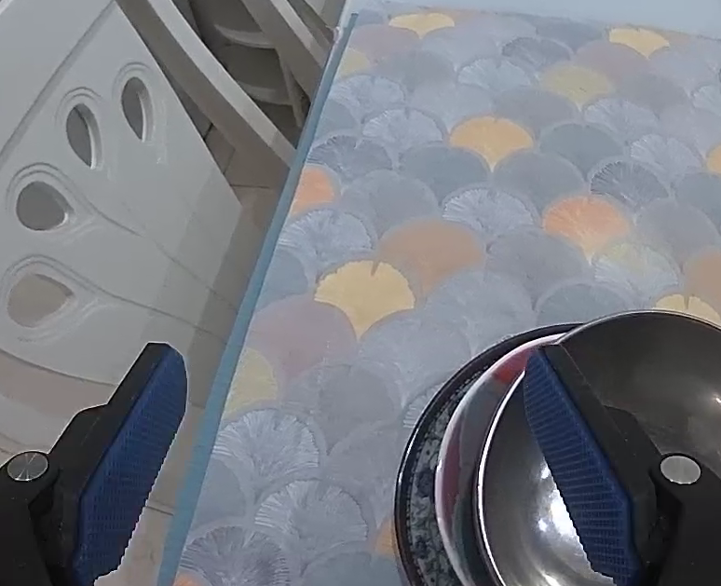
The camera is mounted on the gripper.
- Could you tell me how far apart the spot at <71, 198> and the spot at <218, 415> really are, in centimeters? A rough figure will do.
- It's about 18 cm.
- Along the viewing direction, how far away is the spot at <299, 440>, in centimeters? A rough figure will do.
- Its depth is about 29 cm.
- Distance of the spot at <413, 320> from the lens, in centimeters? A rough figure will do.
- Approximately 32 cm.
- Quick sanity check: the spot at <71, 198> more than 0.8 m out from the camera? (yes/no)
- No.
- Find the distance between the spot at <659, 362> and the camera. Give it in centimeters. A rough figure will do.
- Looks like 18 cm.
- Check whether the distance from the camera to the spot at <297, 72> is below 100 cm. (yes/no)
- Yes.
